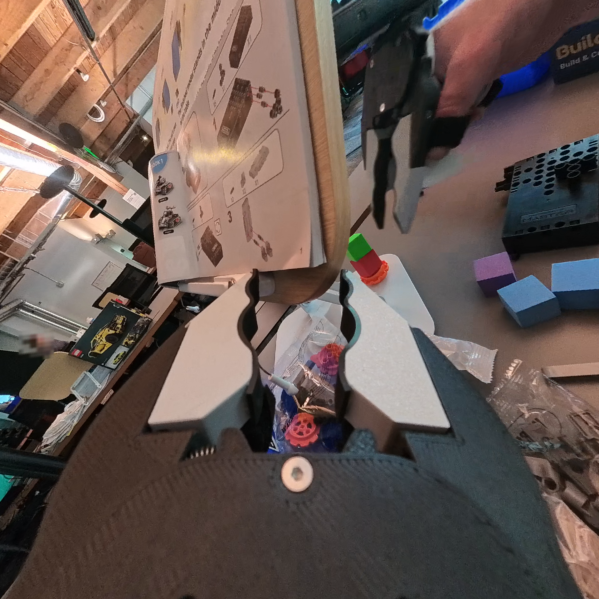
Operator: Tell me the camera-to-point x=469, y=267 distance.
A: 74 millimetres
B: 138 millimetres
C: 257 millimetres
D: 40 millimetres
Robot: C
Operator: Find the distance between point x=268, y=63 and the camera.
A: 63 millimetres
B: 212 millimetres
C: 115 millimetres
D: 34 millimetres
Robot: C
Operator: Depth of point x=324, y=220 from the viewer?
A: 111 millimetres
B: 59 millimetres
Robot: A
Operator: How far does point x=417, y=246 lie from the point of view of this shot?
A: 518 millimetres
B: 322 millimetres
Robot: B
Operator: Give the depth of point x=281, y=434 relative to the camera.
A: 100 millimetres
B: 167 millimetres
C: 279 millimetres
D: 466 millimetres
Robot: C
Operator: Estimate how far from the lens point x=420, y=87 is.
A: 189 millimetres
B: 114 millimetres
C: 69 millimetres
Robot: A
